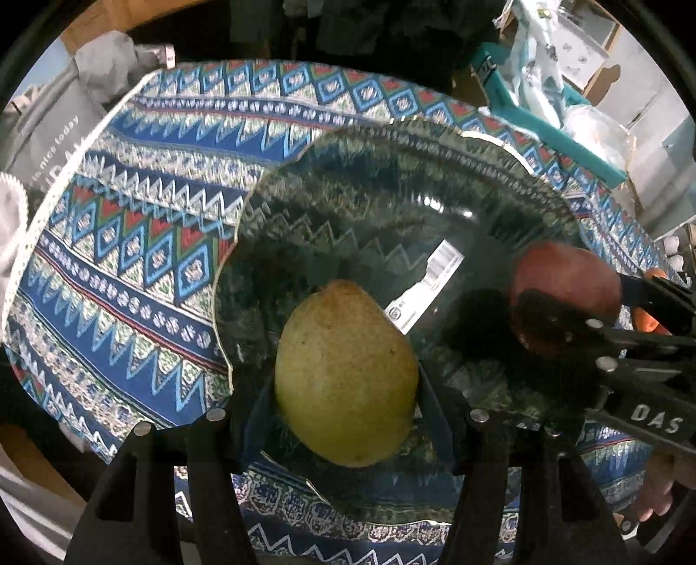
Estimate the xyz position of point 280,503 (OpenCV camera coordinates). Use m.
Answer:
(-0.039, 0.125, 0.118)

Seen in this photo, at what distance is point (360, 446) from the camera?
0.275 ft

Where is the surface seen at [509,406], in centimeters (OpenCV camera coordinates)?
(11.7, 8.1, 15.3)

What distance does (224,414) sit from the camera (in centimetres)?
7.2

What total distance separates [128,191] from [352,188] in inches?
8.20

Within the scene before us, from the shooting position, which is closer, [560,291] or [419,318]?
[560,291]

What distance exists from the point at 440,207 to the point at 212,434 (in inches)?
7.69

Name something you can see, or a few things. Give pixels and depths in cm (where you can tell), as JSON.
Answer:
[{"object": "apple", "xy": [566, 300], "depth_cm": 8.8}, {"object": "yellow-green pear", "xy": [346, 374], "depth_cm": 8.3}, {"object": "dark glass plate", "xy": [392, 183]}]

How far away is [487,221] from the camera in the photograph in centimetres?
17.4

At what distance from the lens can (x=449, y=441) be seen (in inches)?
2.57

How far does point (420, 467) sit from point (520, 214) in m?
0.19

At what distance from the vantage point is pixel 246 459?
0.06 meters

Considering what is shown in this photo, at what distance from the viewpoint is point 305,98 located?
20.0 centimetres

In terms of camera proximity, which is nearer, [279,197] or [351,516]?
[351,516]

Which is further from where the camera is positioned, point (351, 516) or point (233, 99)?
point (233, 99)

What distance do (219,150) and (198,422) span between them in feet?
0.71

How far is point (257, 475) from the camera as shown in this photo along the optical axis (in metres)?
0.12

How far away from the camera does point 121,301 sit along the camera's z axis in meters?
0.15
